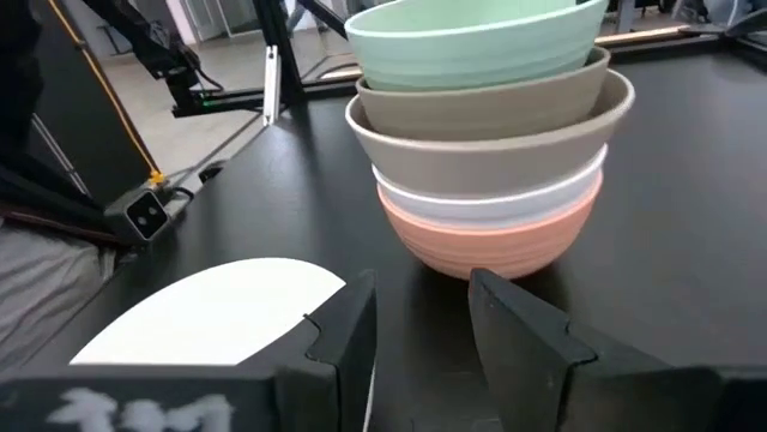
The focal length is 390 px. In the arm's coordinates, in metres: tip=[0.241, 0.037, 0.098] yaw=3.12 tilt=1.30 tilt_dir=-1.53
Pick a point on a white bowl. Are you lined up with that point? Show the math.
White bowl: pixel (487, 213)
Where the gripper would land if it went straight down: below the image
Offset right in the image ≈ 0.032 m
Offset up in the image ≈ 0.067 m
Image right, in the arm's axes = (cos(yaw), sin(yaw)) = (cos(3.12), sin(3.12)) = (-1.000, 0.022)
Image up, in the arm's axes = (-sin(yaw), cos(yaw)) = (-0.022, -1.000)
Move = offset right × image right + offset up × image up = 0.032 × (-1.000, 0.022) + 0.067 × (-0.022, -1.000) = (-0.033, -0.066) m
Target = tip + move = (0.241, 0.037) + (-0.033, -0.066) = (0.208, -0.029) m
Distance to move = √((-0.033)² + (-0.066)²) = 0.074 m
Lined up (within 0.02 m)? 0.074 ≥ 0.02, so no
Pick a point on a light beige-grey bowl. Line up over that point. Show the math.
Light beige-grey bowl: pixel (491, 150)
Where the gripper would land if it went straight down: below the image
Offset right in the image ≈ 0.035 m
Offset up in the image ≈ 0.064 m
Image right, in the arm's axes = (cos(yaw), sin(yaw)) = (cos(3.12), sin(3.12)) = (-1.000, 0.022)
Image up, in the arm's axes = (-sin(yaw), cos(yaw)) = (-0.022, -1.000)
Move = offset right × image right + offset up × image up = 0.035 × (-1.000, 0.022) + 0.064 × (-0.022, -1.000) = (-0.036, -0.063) m
Target = tip + move = (0.241, 0.037) + (-0.036, -0.063) = (0.205, -0.026) m
Distance to move = √((-0.036)² + (-0.063)²) = 0.073 m
Lined up before the move (within 0.02 m)? 0.073 ≥ 0.02, so no
